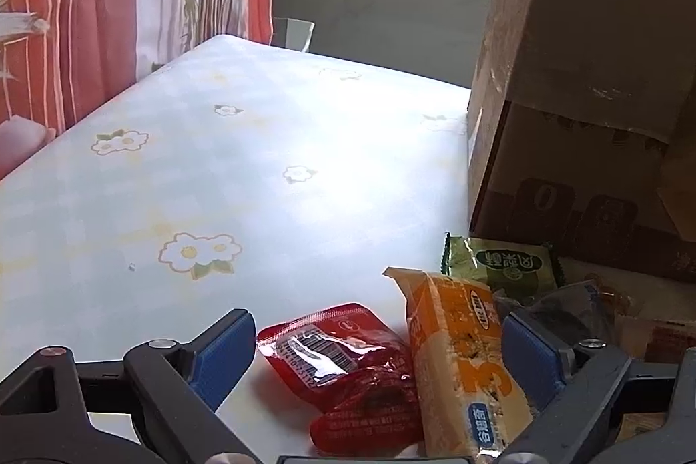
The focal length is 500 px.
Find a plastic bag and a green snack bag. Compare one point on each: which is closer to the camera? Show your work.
Plastic bag: pixel (339, 360), depth ≈ 20.5 cm
Green snack bag: pixel (521, 272), depth ≈ 26.6 cm
Comparison: 20.5 < 26.6
Answer: plastic bag
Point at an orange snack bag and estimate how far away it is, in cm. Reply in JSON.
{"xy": [473, 408], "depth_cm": 16.9}
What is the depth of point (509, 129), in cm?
26.7
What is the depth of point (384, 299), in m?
0.260
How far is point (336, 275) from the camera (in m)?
0.269
